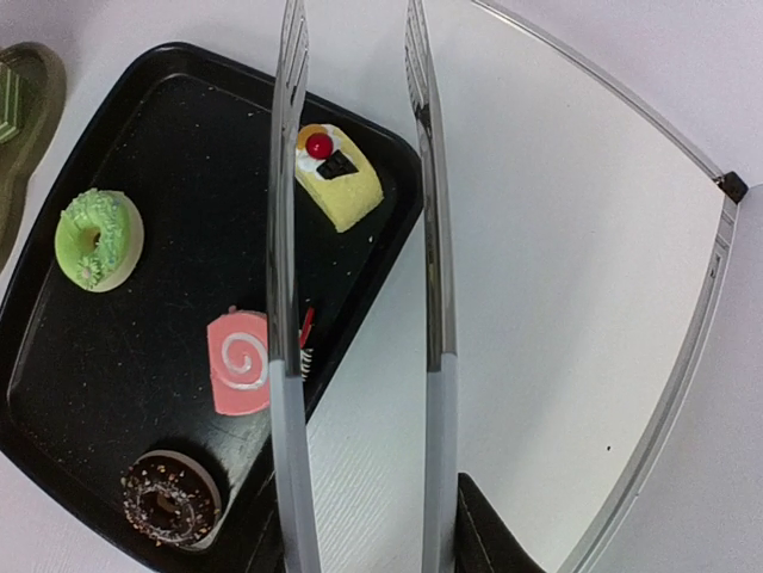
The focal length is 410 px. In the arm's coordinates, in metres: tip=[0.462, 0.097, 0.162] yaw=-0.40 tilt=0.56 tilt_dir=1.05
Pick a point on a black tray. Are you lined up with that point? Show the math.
Black tray: at (104, 373)
Where the gripper would land: (351, 394)
Error right in the picture ≈ -0.178 m
Error up in the picture ≈ 0.010 m
Picture right, in the arm's axes = (cos(yaw), sin(yaw)) = (cos(-0.40), sin(-0.40)) = (0.921, -0.389)
Picture up, in the arm's axes = (-sin(yaw), cos(yaw)) = (0.389, 0.921)
Move = error right × picture right + error up × picture up = -0.178 × (0.921, -0.389) + 0.010 × (0.389, 0.921) = (-0.160, 0.078) m
New position = tip + move = (0.462, 0.097) + (-0.160, 0.078) = (0.302, 0.175) m
Length of the move = √((-0.160)² + 0.078²) = 0.178 m
Lined up (within 0.02 m)? 0.178 ≥ 0.02, so no
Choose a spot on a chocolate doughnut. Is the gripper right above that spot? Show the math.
Chocolate doughnut: at (173, 504)
Where the gripper would land: (351, 394)
Error right in the picture ≈ -0.117 m
Error up in the picture ≈ -0.071 m
Picture right, in the arm's axes = (cos(yaw), sin(yaw)) = (cos(-0.40), sin(-0.40)) = (0.921, -0.389)
Picture up, in the arm's axes = (-sin(yaw), cos(yaw)) = (0.389, 0.921)
Move = error right × picture right + error up × picture up = -0.117 × (0.921, -0.389) + (-0.071) × (0.389, 0.921) = (-0.135, -0.020) m
New position = tip + move = (0.462, 0.097) + (-0.135, -0.020) = (0.327, 0.077) m
Length of the move = √((-0.135)² + (-0.020)²) = 0.136 m
Lined up (within 0.02 m)? 0.136 ≥ 0.02, so no
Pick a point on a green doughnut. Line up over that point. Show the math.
Green doughnut: at (99, 232)
Where the gripper would land: (351, 394)
Error right in the picture ≈ -0.174 m
Error up in the picture ≈ 0.107 m
Picture right, in the arm's axes = (cos(yaw), sin(yaw)) = (cos(-0.40), sin(-0.40)) = (0.921, -0.389)
Picture up, in the arm's axes = (-sin(yaw), cos(yaw)) = (0.389, 0.921)
Move = error right × picture right + error up × picture up = -0.174 × (0.921, -0.389) + 0.107 × (0.389, 0.921) = (-0.119, 0.166) m
New position = tip + move = (0.462, 0.097) + (-0.119, 0.166) = (0.343, 0.263) m
Length of the move = √((-0.119)² + 0.166²) = 0.204 m
Lined up before moving (within 0.02 m)? 0.204 ≥ 0.02, so no
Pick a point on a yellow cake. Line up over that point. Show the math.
Yellow cake: at (335, 172)
Where the gripper would land: (351, 394)
Error right in the picture ≈ -0.009 m
Error up in the picture ≈ 0.123 m
Picture right, in the arm's axes = (cos(yaw), sin(yaw)) = (cos(-0.40), sin(-0.40)) = (0.921, -0.389)
Picture up, in the arm's axes = (-sin(yaw), cos(yaw)) = (0.389, 0.921)
Move = error right × picture right + error up × picture up = -0.009 × (0.921, -0.389) + 0.123 × (0.389, 0.921) = (0.040, 0.117) m
New position = tip + move = (0.462, 0.097) + (0.040, 0.117) = (0.502, 0.214) m
Length of the move = √(0.040² + 0.117²) = 0.124 m
Lined up before moving (within 0.02 m)? 0.124 ≥ 0.02, so no
